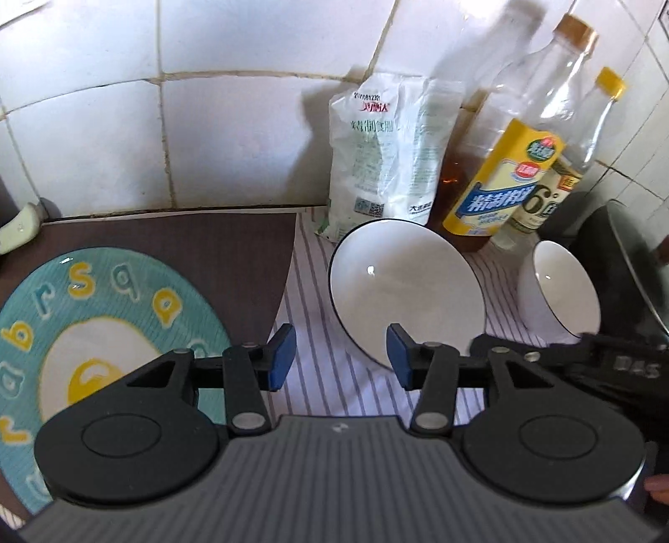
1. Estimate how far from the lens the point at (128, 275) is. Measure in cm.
17.4 cm
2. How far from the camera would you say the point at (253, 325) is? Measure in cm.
21.8 cm
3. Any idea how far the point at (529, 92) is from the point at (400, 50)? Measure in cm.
11.1 cm
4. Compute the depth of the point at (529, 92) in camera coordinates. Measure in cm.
19.1 cm
